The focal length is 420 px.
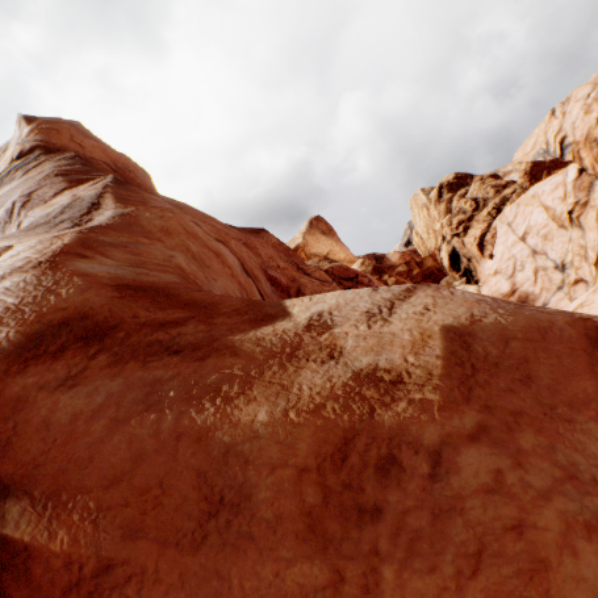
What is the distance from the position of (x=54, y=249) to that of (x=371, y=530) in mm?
4149

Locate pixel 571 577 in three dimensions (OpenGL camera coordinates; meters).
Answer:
(1.25, -1.29, -1.87)

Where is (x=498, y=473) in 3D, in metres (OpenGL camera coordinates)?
(1.04, -0.92, -2.16)

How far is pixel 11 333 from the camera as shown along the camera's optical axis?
10.4ft

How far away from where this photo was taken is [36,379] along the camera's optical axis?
2.86 metres

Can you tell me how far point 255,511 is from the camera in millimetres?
2115

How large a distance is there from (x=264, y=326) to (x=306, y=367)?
670mm

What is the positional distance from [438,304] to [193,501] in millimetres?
2266

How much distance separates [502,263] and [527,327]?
44346 mm

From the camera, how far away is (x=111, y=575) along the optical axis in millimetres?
2032

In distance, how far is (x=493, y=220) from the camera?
153 feet

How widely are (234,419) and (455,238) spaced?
5063 cm

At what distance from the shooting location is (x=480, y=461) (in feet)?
7.21

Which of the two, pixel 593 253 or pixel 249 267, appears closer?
pixel 249 267

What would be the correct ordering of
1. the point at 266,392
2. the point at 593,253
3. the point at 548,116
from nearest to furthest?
1. the point at 266,392
2. the point at 593,253
3. the point at 548,116

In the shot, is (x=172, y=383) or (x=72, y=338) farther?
(x=72, y=338)

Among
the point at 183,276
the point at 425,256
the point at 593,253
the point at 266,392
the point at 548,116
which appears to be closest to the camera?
the point at 266,392

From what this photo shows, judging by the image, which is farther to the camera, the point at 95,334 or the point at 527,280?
the point at 527,280

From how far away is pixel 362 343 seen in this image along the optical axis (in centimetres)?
298

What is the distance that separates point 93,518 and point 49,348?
4.71ft

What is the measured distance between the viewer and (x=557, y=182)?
3576 cm

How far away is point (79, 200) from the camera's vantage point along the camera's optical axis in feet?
24.7

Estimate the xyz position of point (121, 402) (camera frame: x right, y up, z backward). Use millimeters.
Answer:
(-1170, -689, -2645)
